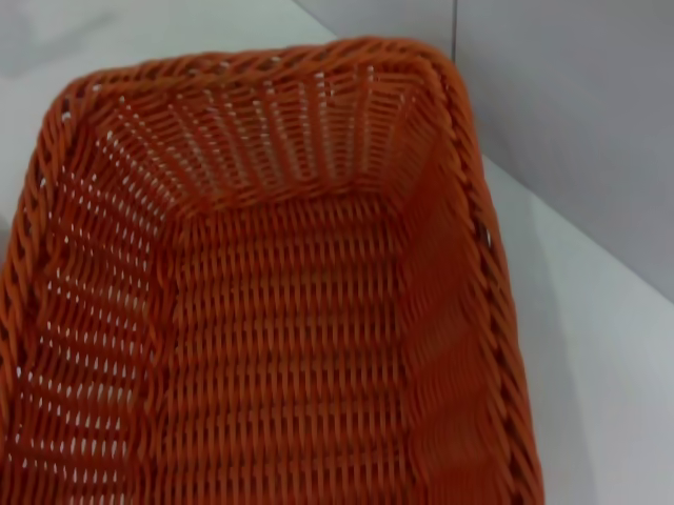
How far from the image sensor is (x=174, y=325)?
1.253ft

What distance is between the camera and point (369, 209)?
1.322 feet

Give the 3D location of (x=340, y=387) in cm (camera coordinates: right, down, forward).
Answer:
(-0.2, 7.4, 35.3)

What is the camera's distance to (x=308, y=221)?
0.404 m

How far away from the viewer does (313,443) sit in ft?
1.115

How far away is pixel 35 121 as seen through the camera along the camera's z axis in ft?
1.562

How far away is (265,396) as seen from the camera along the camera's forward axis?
356 millimetres

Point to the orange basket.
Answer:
(274, 304)

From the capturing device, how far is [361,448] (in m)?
0.337

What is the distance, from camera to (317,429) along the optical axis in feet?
1.127

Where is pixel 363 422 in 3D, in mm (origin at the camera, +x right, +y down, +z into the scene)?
(11, 91, 344)
